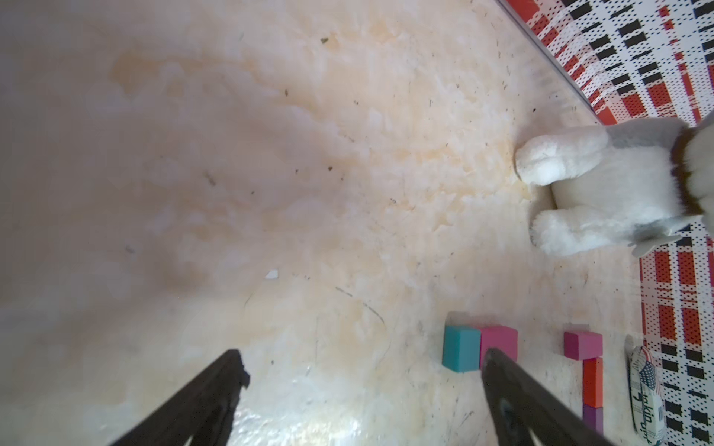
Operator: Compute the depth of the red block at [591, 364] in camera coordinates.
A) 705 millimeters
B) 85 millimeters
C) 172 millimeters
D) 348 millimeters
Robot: D)
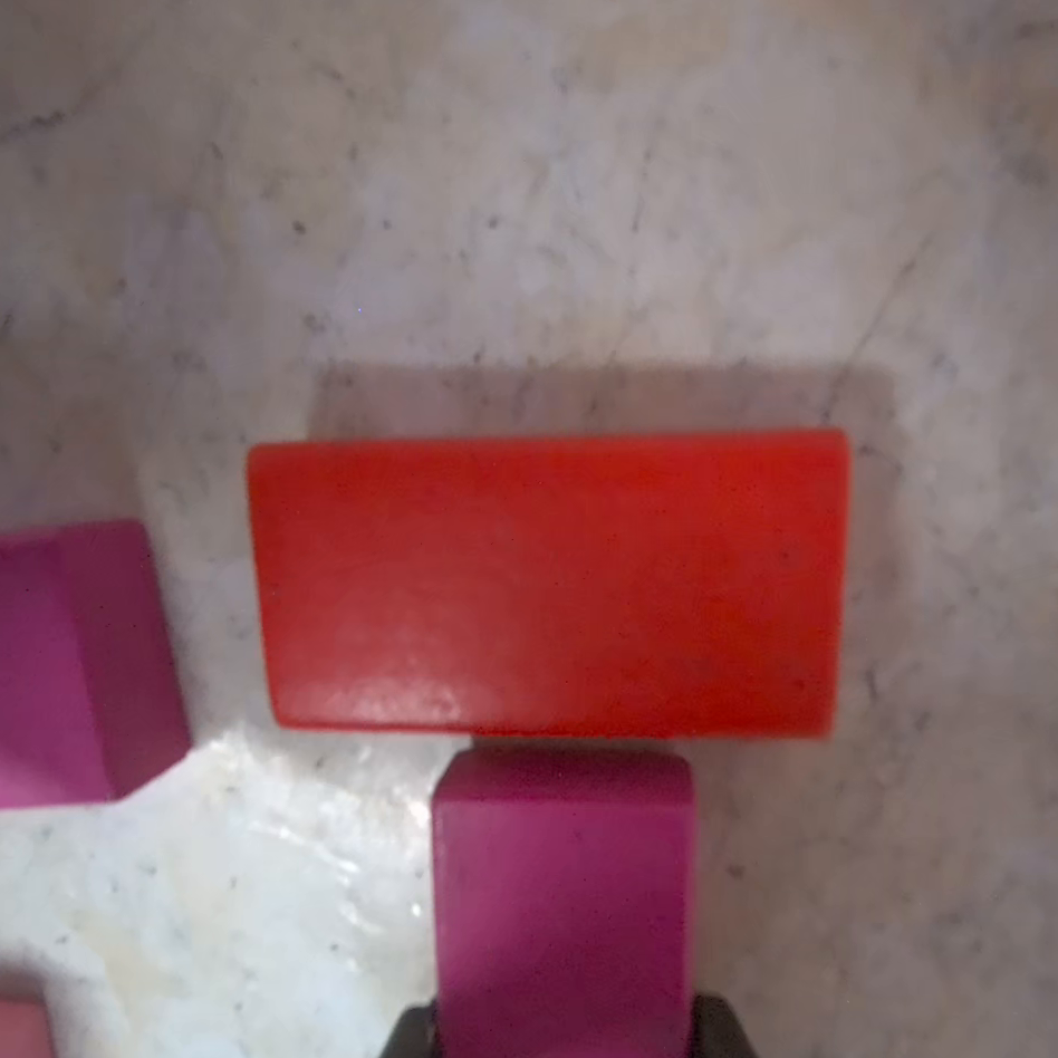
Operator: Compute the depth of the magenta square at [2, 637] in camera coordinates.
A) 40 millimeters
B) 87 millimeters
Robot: B)
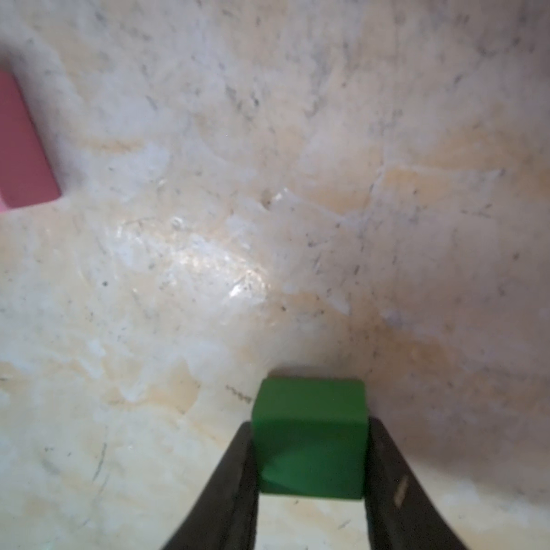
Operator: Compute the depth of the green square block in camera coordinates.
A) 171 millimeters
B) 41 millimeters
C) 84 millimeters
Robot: C)
